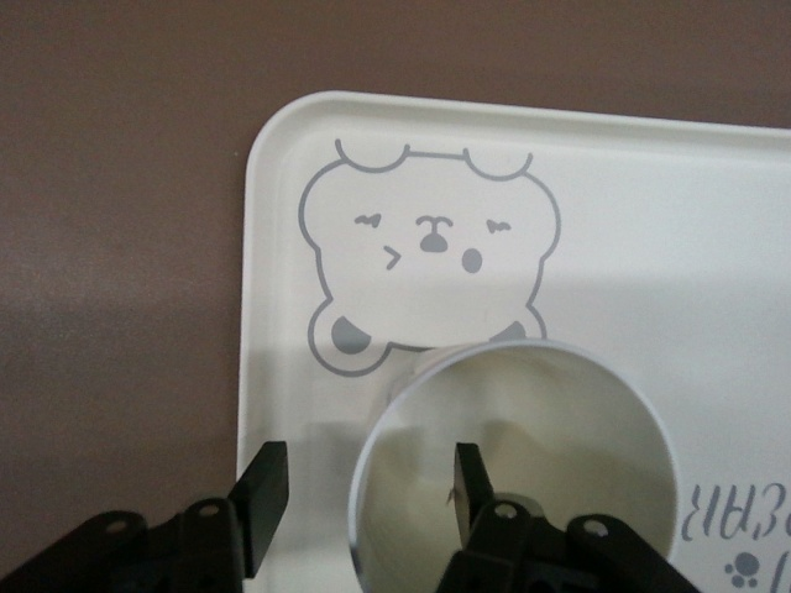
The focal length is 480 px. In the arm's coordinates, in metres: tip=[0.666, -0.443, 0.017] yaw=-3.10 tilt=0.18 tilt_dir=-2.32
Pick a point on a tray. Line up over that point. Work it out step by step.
Tray: pixel (266, 247)
Spot straight below the gripper: (369, 482)
Error right in the picture ≈ -0.036 m
Error up in the picture ≈ 0.083 m
Picture right, in the arm's axes = (cos(yaw), sin(yaw)) = (cos(-3.10), sin(-3.10)) = (-0.999, -0.042)
Picture up, in the arm's axes = (-sin(yaw), cos(yaw)) = (0.042, -0.999)
Move = error right · picture right + error up · picture up = -0.036 · (-0.999, -0.042) + 0.083 · (0.042, -0.999) = (0.039, -0.081) m
New position = tip + move = (0.666, -0.443) + (0.039, -0.081) = (0.705, -0.524) m
Length of the move = √(0.039² + (-0.081)²) = 0.090 m
Lined up before the move (within 0.02 m)? 0.090 ≥ 0.02, so no
